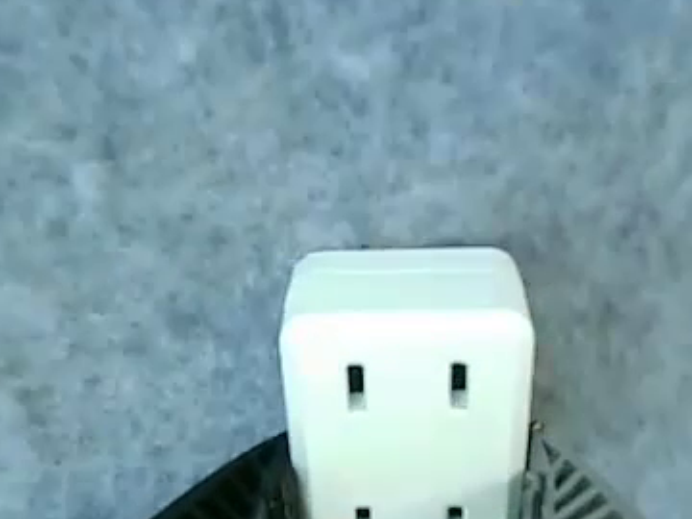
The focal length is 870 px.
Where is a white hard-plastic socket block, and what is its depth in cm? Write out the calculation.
Location: (408, 323)
Edge pixels: (289, 431), (527, 431)
Apparent span = 527 - 289 = 238 px
Actual span ~ 3.1 cm
Depth = focal length * actual span / apparent span = 870 * 3.1 / 238 = 11.3 cm
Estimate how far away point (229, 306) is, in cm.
11.0
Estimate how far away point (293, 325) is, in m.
0.103
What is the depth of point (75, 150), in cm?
9.4
